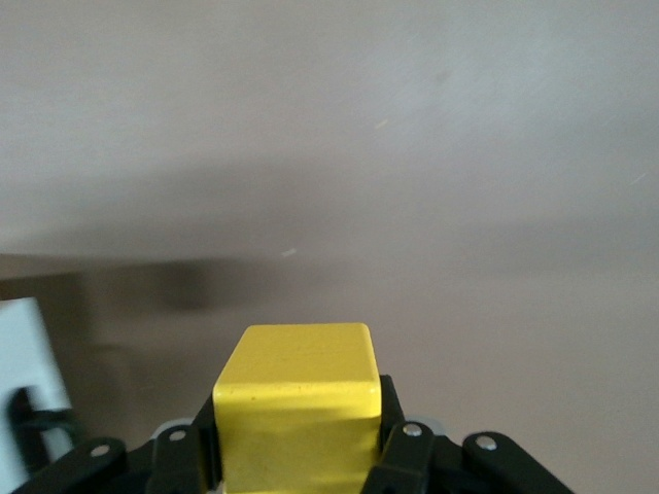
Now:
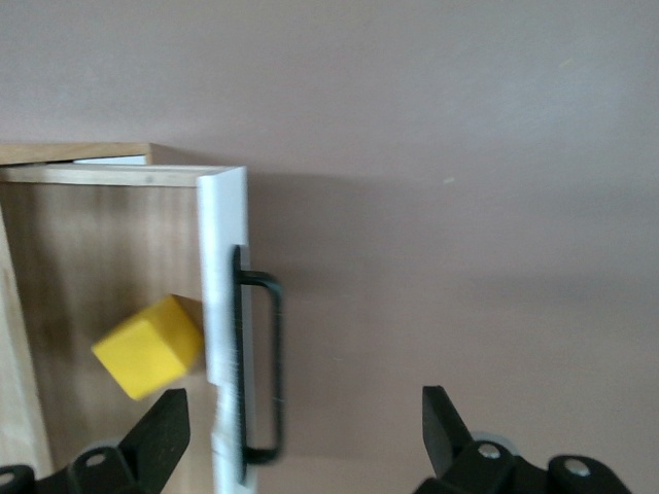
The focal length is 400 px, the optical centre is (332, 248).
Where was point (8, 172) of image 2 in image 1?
out of view
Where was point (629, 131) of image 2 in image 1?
[462, 181]
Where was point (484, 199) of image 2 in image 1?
[331, 265]
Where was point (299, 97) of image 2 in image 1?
[120, 190]
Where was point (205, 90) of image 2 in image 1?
[24, 195]
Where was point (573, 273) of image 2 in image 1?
[437, 325]
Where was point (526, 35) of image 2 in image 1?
[336, 100]
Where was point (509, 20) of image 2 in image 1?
[315, 87]
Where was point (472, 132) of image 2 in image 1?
[303, 202]
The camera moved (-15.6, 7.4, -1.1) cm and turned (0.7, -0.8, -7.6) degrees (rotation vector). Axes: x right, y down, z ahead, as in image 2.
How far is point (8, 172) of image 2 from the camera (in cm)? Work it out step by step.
Same point in image 1: out of view, so can't triangulate
Estimated depth ≈ 24.5 cm
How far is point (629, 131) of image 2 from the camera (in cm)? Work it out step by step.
Same point in image 1: (462, 181)
Lens distortion: small
Without the rotation = (462, 181) rotated by (-0.7, 0.8, 7.6) degrees = (475, 204)
Shift in x = 475 - 629 = -154 px
Pixels from centre = 475 - 332 = 143 px
Depth = (focal length * move right - pixels from centre * move ahead) / shift = (400 * (-15.6) - 143 * (-1.1)) / (-154) = (-6240 - (-157.3)) / (-154) = -6082.7 / (-154) = 39.5 cm
